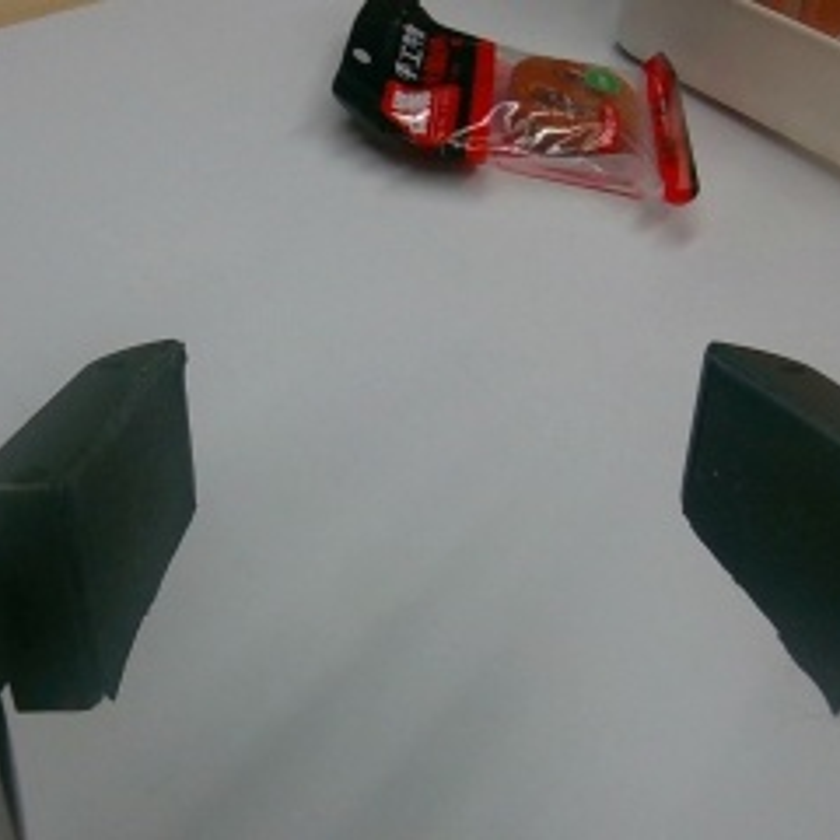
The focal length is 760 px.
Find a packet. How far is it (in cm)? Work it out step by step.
Position in the image: (474, 99)
Opposite edges: (346, 61), (687, 139)
Span in pixels = √((687 − 346)² + (139 − 61)²) = 350 px
Physical span ≈ 14.7 cm
Distance = focal length × physical span ÷ span in pixels = 760 × 14.7 ÷ 350 = 31.9 cm
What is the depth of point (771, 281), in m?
0.30
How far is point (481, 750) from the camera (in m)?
0.18
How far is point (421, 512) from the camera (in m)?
0.21
